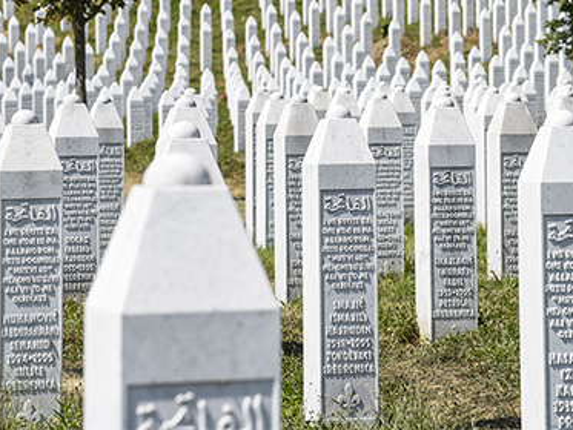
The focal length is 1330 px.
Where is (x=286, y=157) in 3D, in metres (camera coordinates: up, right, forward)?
(0.48, 0.00, 11.09)

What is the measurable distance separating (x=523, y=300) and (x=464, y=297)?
3.35 m

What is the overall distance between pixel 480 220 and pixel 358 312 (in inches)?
320

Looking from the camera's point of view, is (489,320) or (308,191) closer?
(308,191)

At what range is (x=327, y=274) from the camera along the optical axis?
7.49 m

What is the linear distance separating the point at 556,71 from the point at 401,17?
8.45m

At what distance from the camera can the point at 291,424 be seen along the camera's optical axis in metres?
7.10

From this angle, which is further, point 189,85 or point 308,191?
point 189,85

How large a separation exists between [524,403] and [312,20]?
90.3 feet

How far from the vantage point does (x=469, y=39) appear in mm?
33182

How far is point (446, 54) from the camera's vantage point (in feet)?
106

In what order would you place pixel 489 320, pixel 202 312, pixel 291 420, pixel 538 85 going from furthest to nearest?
pixel 538 85 > pixel 489 320 > pixel 291 420 > pixel 202 312

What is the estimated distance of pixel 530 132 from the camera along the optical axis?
11329 mm

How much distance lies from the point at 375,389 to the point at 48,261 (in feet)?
6.54

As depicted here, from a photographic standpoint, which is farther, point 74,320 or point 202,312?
point 74,320

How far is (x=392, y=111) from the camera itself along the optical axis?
40.3 feet

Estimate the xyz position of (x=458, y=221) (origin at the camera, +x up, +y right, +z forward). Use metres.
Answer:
(-0.05, 1.26, 9.74)

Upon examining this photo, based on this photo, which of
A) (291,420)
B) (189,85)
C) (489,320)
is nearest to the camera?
(291,420)

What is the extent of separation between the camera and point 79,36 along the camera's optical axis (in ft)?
56.8

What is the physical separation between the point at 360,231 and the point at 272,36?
24912 mm

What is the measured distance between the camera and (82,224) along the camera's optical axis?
11.6 metres

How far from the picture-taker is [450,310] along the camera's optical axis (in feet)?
31.6

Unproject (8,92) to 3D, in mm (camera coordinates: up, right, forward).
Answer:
(2355, -5359, 25828)
